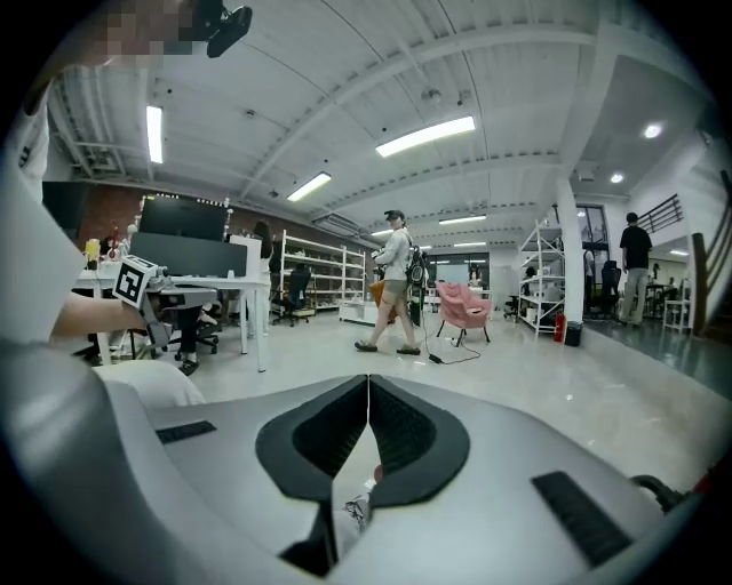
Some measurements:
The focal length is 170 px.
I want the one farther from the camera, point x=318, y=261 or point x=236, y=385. Point x=318, y=261
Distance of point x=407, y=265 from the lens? 173 cm
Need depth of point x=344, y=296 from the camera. 550 cm
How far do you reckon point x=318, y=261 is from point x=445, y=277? 384 cm
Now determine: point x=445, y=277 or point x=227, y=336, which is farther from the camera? Point x=445, y=277
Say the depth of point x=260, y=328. 127 cm
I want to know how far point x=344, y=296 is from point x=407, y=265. 396 cm
